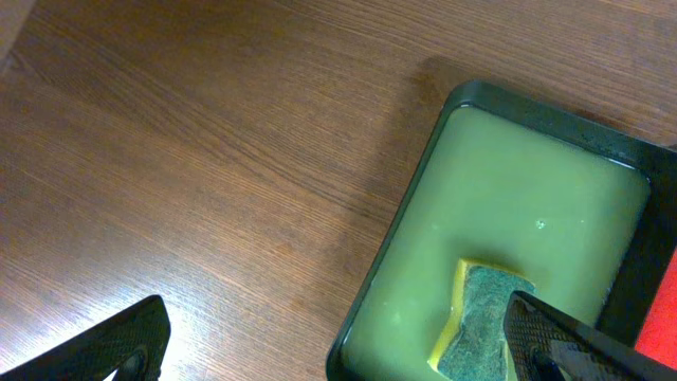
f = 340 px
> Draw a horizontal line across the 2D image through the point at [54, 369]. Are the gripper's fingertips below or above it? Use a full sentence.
The gripper's fingertips appear above the point at [54, 369] in the 2D image.
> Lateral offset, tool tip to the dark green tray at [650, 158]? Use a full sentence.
For the fingers to line up with the dark green tray at [650, 158], the hand should shift 9 inches to the right.
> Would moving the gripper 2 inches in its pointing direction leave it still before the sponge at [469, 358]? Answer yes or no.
Yes
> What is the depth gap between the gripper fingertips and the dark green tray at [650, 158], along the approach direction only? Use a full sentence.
Along the tool axis, the dark green tray at [650, 158] sits beyond the tool tip by 7 inches.
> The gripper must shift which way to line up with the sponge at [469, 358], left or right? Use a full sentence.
Horizontally, the sponge at [469, 358] is offset from the gripper to the right.
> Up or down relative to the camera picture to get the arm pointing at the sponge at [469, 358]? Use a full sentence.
The gripper, to aim squarely at the sponge at [469, 358], must move in the image down.
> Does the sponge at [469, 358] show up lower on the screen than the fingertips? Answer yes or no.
Yes.
